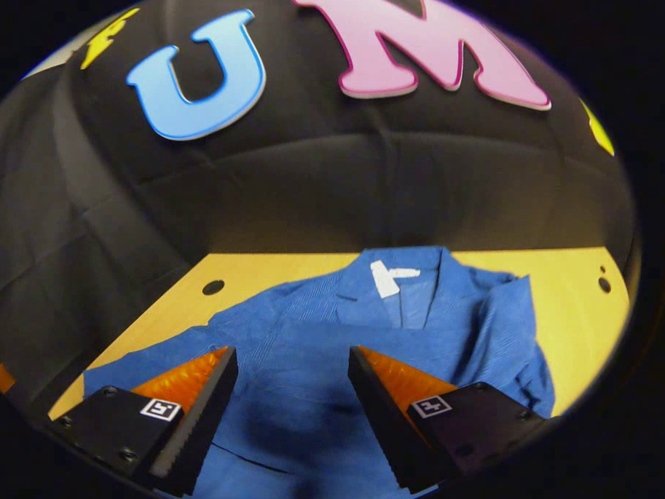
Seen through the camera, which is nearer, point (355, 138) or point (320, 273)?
point (355, 138)

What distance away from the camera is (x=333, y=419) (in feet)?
0.58

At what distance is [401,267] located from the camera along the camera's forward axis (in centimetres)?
39.4

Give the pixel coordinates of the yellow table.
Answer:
[571, 309]

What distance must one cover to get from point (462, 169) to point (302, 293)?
35.0 cm

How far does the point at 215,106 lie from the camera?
0.29 meters

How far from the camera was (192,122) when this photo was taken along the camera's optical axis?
30.6cm

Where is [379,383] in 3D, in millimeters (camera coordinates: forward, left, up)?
(97, -27, -74)

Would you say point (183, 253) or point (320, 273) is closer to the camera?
point (320, 273)

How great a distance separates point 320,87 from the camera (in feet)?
0.88

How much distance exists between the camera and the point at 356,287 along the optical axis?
1.196 ft

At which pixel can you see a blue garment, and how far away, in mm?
(316, 330), 296 mm

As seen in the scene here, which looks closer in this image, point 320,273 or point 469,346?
point 469,346

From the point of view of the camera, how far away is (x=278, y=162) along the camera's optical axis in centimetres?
37.2

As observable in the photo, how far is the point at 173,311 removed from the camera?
0.38 metres

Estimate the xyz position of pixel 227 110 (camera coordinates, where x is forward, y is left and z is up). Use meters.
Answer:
(0.299, 0.162, 0.272)

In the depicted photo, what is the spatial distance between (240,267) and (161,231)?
0.31 meters

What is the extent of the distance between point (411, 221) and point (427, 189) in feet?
0.25

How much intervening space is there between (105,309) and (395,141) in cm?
97.9
